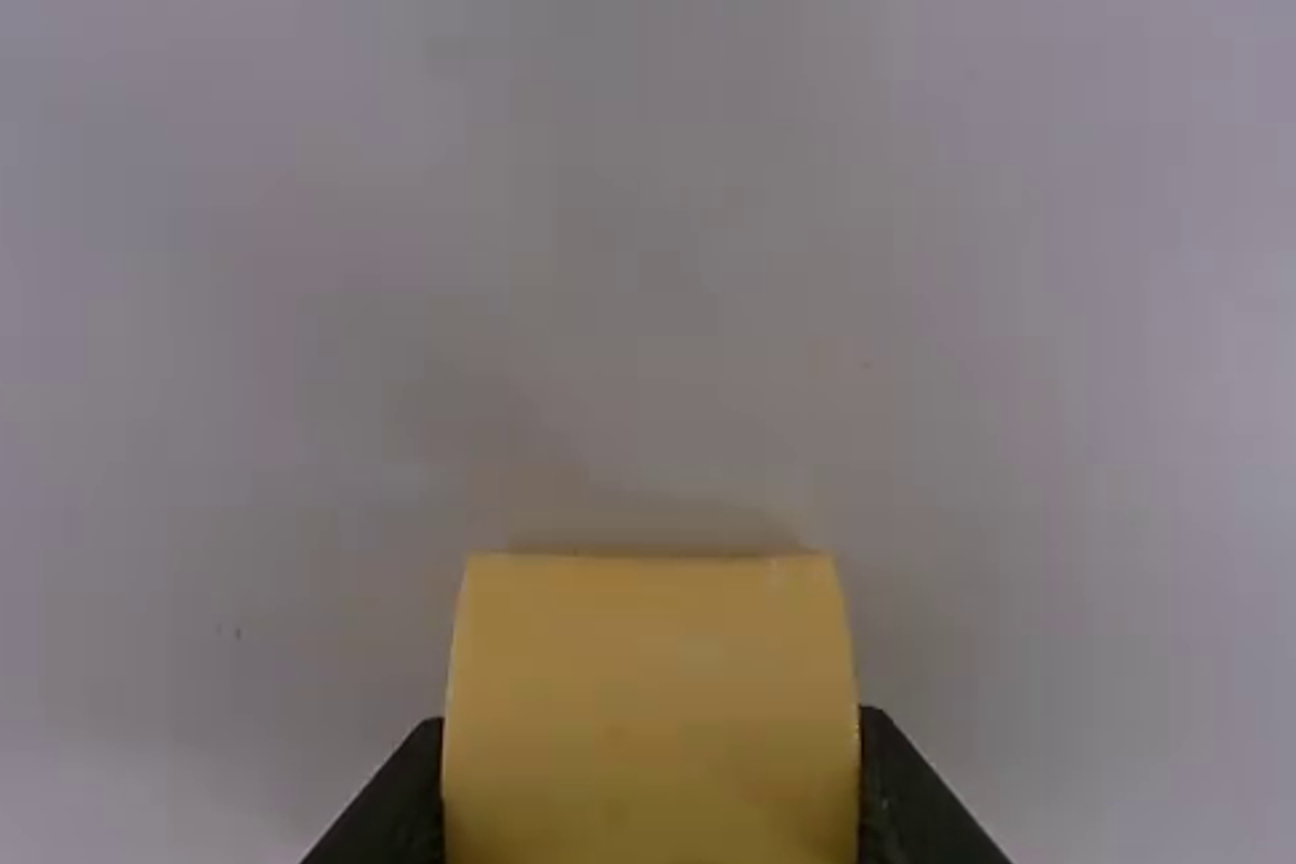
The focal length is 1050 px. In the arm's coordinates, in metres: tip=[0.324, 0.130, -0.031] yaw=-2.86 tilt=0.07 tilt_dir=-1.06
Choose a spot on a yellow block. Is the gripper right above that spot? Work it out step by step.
Yellow block: at (652, 702)
Where the gripper would land: (648, 774)
Error right in the image ≈ 0.001 m
Error up in the image ≈ 0.017 m
Image right, in the arm's axes = (cos(yaw), sin(yaw)) = (cos(-2.86), sin(-2.86)) = (-0.961, -0.278)
Image up, in the arm's axes = (-sin(yaw), cos(yaw)) = (0.278, -0.961)
Move = error right × image right + error up × image up = 0.001 × (-0.961, -0.278) + 0.017 × (0.278, -0.961) = (0.004, -0.017) m
Target = tip + move = (0.324, 0.130) + (0.004, -0.017) = (0.328, 0.113) m
Distance to move = √(0.004² + (-0.017)²) = 0.017 m
Lined up (within 0.02 m)? 0.017 < 0.02, so yes
